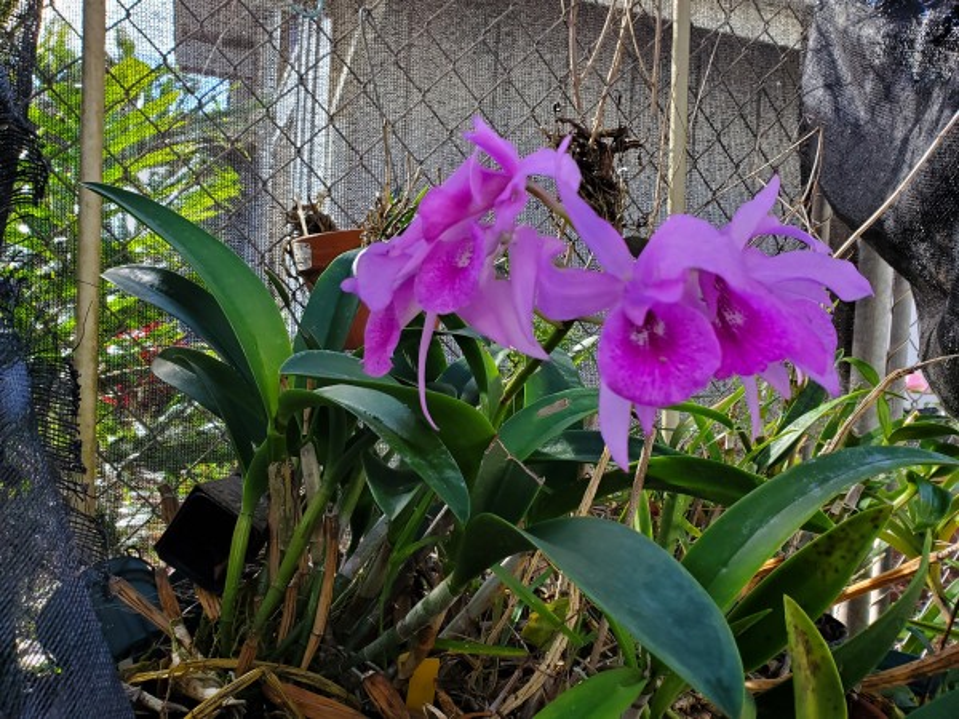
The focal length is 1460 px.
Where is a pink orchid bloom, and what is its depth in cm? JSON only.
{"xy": [467, 258], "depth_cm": 96.6}
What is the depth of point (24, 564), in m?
1.307
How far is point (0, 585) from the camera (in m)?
1.253
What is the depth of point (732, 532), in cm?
130.7
